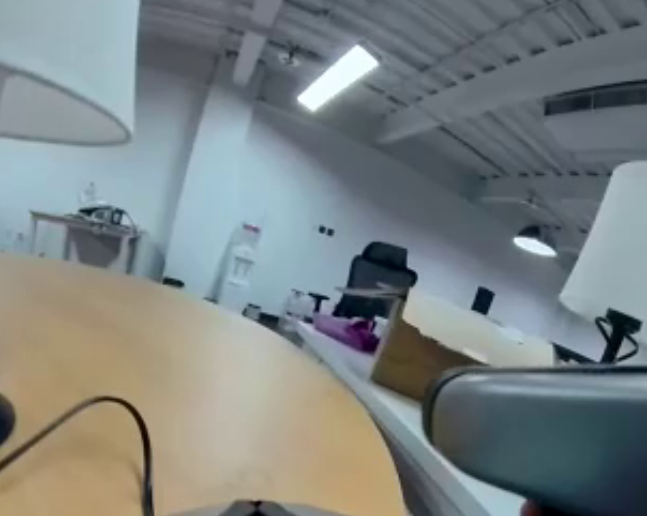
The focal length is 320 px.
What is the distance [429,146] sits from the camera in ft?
15.586

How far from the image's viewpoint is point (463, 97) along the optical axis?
9.907 ft

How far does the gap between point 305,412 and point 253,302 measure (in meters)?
3.926

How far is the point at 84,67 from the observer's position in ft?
0.329

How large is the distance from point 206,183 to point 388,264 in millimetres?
2343

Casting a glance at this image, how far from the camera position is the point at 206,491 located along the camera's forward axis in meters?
0.166

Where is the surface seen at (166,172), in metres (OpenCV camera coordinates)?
(-1.796, -1.087, 3.576)

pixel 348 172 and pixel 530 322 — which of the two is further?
pixel 530 322

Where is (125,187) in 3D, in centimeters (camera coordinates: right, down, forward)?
(-224.8, -93.5, 338.8)

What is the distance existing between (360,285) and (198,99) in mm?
2942

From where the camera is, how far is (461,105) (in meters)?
3.043

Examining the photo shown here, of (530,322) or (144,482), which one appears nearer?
(144,482)

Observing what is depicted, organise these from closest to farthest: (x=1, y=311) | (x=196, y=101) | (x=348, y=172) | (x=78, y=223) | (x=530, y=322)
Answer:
1. (x=1, y=311)
2. (x=78, y=223)
3. (x=196, y=101)
4. (x=348, y=172)
5. (x=530, y=322)

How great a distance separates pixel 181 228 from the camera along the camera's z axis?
3567 mm

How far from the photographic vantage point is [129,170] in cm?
338.4

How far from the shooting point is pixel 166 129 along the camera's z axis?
3.514 meters

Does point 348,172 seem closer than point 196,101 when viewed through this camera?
No

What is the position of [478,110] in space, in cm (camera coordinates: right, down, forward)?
(142.5, -137.3, 293.0)

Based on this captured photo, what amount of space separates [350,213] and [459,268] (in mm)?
2113

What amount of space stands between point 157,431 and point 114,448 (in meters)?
0.044

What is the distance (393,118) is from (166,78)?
2744 millimetres

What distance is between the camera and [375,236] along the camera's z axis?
15.360ft

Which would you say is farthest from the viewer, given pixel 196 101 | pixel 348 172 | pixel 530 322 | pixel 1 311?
pixel 530 322
